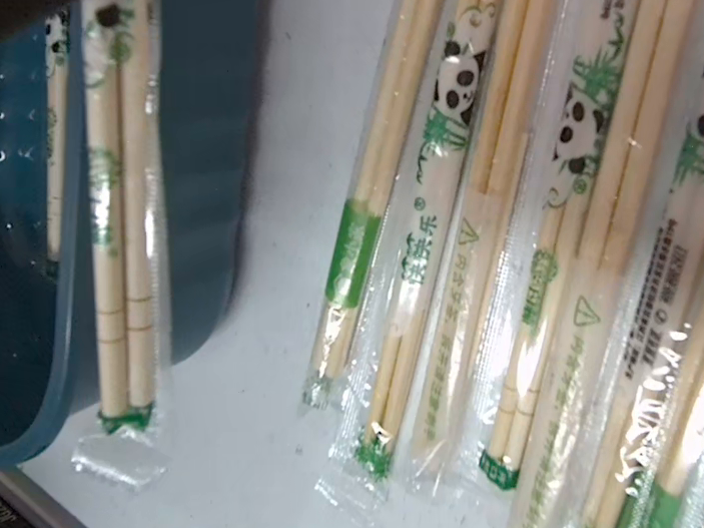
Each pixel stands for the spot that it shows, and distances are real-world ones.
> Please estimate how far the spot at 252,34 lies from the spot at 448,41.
6.5 centimeters
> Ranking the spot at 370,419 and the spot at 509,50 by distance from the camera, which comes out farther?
the spot at 370,419
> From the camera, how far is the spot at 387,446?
20.8 centimeters
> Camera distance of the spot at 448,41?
16.8 centimeters
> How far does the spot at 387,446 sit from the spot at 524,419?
4.9 centimeters
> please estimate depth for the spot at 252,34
20.4 centimeters
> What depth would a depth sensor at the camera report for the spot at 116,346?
15.4 centimeters
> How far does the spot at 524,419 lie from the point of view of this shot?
17.4 centimeters
